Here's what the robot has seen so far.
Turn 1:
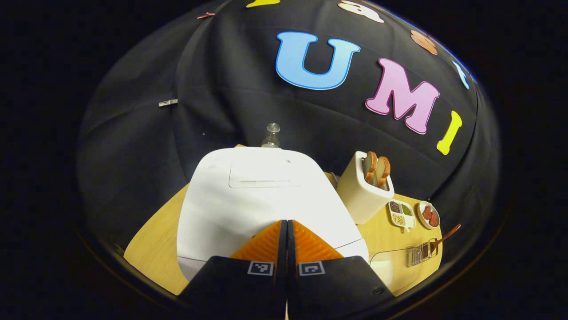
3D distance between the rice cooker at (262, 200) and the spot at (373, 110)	0.53 m
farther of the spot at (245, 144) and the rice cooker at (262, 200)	the spot at (245, 144)
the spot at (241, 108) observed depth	0.53 m
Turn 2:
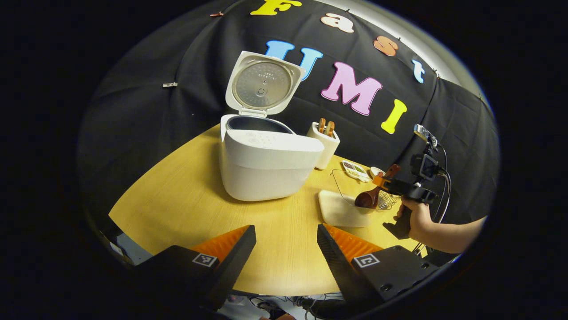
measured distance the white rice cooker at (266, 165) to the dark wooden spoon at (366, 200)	0.35 m
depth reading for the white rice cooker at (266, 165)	0.26 m
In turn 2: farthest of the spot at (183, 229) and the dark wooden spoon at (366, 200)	the dark wooden spoon at (366, 200)
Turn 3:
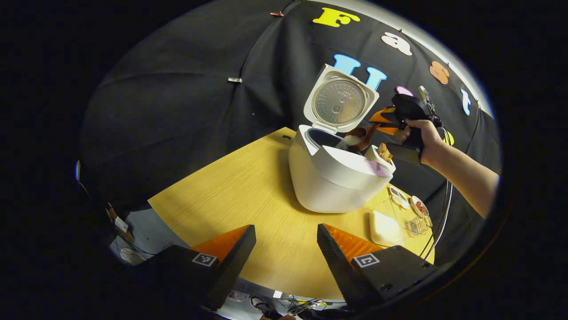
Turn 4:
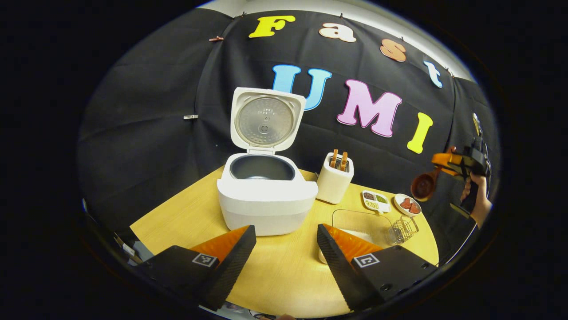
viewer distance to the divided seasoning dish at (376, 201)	0.56 m
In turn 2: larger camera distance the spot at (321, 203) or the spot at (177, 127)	the spot at (177, 127)
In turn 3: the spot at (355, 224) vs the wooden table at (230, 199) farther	the spot at (355, 224)
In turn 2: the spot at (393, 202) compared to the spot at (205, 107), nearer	the spot at (393, 202)
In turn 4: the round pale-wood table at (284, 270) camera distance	0.25 m
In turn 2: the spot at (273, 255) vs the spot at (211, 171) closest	the spot at (273, 255)
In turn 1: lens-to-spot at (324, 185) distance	0.23 m
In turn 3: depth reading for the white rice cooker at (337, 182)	0.27 m
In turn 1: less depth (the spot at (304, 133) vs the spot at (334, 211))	the spot at (334, 211)
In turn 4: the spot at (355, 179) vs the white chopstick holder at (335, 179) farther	the spot at (355, 179)
